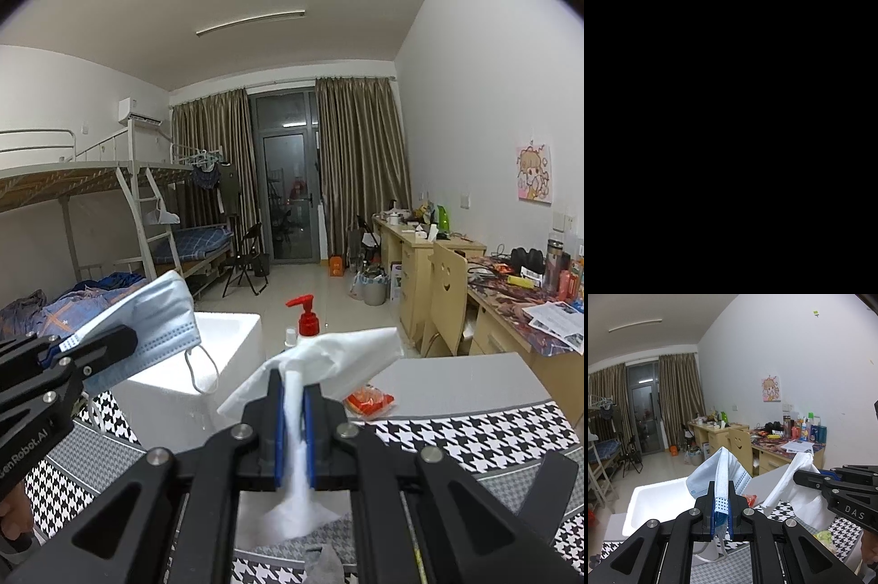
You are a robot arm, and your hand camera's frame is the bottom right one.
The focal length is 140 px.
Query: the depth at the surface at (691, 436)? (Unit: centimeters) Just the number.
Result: 308.7
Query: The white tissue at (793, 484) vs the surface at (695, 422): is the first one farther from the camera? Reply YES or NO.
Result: NO
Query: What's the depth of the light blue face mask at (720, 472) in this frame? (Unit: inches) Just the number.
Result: 4.5
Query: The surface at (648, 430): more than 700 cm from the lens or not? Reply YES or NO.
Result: NO
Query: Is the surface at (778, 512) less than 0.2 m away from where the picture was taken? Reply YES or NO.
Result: NO
